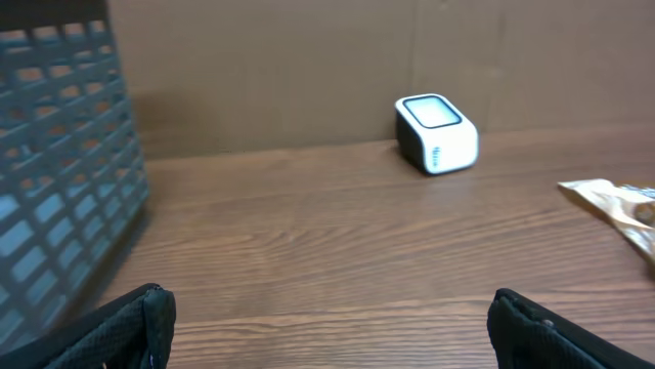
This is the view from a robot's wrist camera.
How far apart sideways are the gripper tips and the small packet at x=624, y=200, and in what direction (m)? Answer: right: 0.322 meters
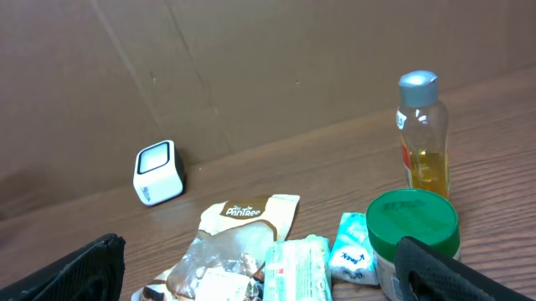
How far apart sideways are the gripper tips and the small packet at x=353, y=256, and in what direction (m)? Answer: right: 0.084 meters
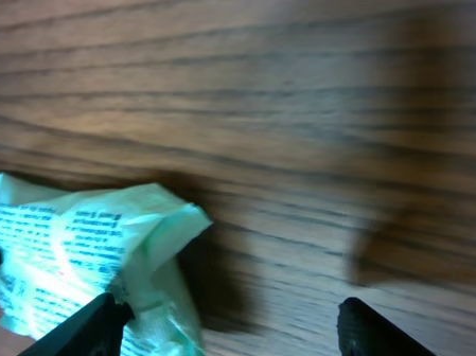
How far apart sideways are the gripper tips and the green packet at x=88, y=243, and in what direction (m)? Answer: left: 0.045 meters
